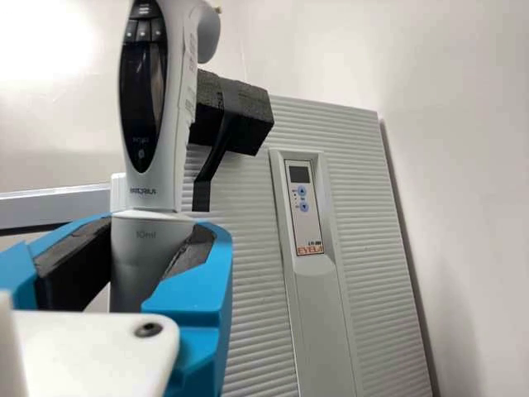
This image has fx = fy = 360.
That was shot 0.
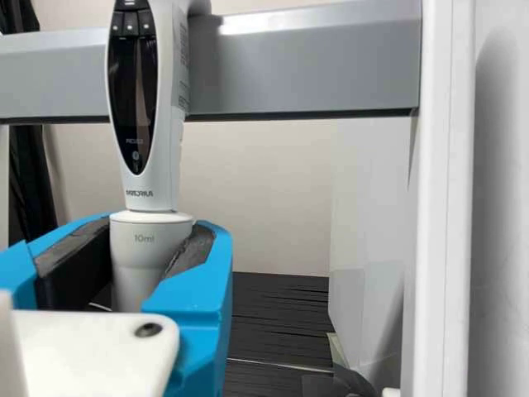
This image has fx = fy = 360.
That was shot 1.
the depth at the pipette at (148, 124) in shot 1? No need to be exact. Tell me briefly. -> 115mm.
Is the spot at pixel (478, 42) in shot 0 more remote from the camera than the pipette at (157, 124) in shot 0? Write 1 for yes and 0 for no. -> 1
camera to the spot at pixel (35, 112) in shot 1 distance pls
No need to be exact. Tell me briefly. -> Close to 202mm.
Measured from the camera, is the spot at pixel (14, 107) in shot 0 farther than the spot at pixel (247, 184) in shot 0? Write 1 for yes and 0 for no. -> 1
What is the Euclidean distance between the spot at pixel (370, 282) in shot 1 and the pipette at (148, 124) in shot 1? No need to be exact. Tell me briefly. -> ~270mm
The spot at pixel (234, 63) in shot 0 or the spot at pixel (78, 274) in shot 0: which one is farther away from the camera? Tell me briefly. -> The spot at pixel (234, 63) in shot 0 is further away.
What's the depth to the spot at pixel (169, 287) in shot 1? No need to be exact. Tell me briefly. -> Approximately 83mm.
